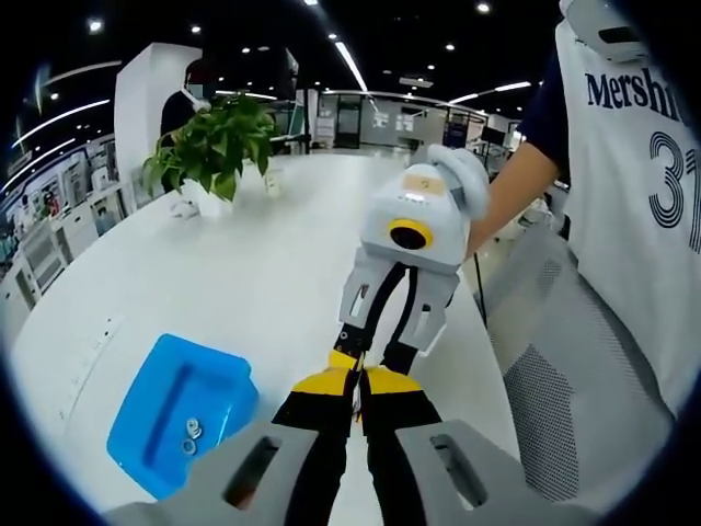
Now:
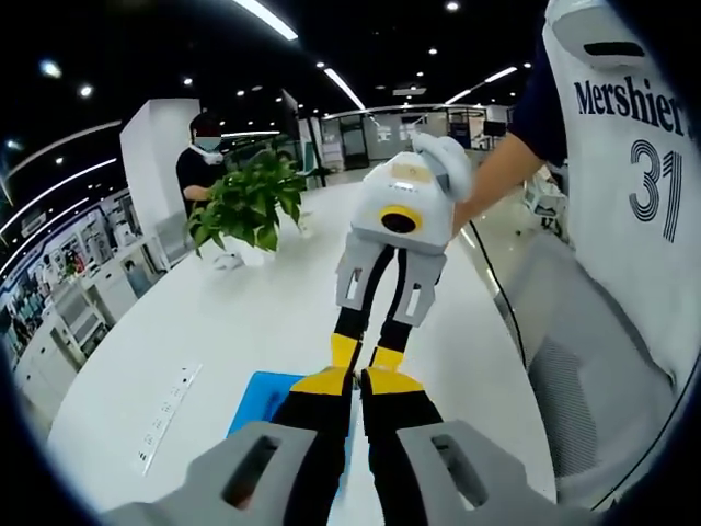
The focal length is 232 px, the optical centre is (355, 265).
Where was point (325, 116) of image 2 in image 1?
[326, 91]
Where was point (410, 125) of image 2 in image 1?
[408, 116]
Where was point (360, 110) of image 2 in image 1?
[362, 91]
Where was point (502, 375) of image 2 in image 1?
[475, 390]
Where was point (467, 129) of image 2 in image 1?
[464, 131]
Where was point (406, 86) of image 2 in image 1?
[414, 76]
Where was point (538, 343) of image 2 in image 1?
[518, 353]
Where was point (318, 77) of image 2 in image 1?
[327, 49]
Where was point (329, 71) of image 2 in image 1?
[339, 45]
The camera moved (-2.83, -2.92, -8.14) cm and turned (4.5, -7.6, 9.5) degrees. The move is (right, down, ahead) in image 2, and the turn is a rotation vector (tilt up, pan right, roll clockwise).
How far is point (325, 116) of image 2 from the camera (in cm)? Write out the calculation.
In image 1: (326, 91)
Lens distortion: too large to triangulate
Estimated depth ≈ 556.5 cm
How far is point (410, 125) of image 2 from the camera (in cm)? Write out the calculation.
In image 1: (408, 116)
Lens distortion: too large to triangulate
Estimated depth ≈ 537.7 cm
